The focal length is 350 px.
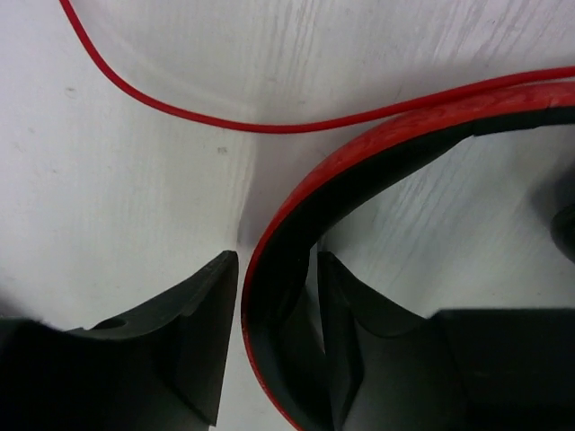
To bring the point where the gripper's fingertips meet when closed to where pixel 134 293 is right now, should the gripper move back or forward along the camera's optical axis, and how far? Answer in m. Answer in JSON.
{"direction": "forward", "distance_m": 0.029}

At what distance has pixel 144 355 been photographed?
6.1cm

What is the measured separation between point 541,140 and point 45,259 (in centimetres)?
22.2

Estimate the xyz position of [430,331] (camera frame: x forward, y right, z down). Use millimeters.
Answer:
(40, 16, 13)

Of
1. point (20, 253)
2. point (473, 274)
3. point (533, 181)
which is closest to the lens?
point (533, 181)

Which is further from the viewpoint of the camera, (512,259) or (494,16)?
(512,259)

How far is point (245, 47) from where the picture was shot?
0.117 m

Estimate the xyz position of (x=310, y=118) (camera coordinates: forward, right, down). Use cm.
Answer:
(12.5, 0.7, -3.6)

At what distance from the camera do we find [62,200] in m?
0.157

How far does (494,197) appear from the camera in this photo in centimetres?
12.8

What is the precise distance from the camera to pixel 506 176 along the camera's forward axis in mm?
124

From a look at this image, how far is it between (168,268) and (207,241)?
2.7 centimetres

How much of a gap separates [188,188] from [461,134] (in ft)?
0.336

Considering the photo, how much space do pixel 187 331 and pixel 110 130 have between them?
0.307 feet

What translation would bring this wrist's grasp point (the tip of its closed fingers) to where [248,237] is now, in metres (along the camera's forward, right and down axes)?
(0.002, -0.012, -0.009)

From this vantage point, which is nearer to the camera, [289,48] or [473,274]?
[289,48]

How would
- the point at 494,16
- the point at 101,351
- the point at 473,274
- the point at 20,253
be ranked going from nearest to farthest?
the point at 101,351 < the point at 494,16 < the point at 473,274 < the point at 20,253

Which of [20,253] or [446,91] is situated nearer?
[446,91]

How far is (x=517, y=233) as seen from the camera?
133 millimetres

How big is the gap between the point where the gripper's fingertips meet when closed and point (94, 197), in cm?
8.5

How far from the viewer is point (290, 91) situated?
121mm

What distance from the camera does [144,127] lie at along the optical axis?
135 mm

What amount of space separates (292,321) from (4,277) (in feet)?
0.522

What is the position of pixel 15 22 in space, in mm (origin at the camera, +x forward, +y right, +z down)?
(124, -97, -70)

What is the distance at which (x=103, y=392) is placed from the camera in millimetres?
54

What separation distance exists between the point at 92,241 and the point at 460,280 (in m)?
0.168

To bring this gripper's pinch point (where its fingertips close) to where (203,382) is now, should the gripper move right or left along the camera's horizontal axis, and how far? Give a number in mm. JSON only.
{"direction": "left", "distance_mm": 19}
